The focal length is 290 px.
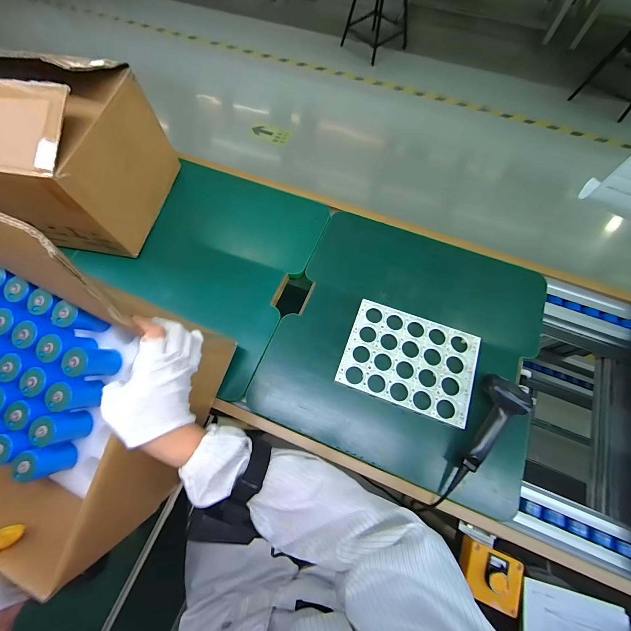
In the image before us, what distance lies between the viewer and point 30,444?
15.34 inches

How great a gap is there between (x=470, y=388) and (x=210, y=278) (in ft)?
1.85

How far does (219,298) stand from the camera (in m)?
0.63

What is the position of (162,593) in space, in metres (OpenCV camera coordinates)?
(-0.279, 0.507, 0.530)

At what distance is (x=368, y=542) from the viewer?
0.980 ft

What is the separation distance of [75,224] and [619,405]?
4.031 feet

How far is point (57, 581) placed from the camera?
308 millimetres

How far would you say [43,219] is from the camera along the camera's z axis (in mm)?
583

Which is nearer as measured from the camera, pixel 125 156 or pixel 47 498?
pixel 47 498

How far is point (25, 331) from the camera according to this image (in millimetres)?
410

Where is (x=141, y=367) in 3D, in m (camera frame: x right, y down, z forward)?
(-0.176, 0.053, 0.293)

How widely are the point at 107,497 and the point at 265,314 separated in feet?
1.22

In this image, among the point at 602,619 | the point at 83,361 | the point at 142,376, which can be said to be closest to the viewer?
the point at 142,376

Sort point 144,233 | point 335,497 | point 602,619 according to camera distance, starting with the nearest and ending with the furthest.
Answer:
point 335,497 → point 602,619 → point 144,233

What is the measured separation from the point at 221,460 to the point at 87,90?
2.034 ft

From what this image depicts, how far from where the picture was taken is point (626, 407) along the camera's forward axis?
0.65m

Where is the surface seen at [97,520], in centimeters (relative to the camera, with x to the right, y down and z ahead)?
(-26.4, 24.9, 35.2)

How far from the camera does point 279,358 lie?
0.57 m

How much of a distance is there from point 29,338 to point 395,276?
64.5 centimetres

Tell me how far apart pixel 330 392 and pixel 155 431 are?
0.31m

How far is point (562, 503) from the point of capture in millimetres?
490

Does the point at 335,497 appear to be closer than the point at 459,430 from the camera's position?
Yes
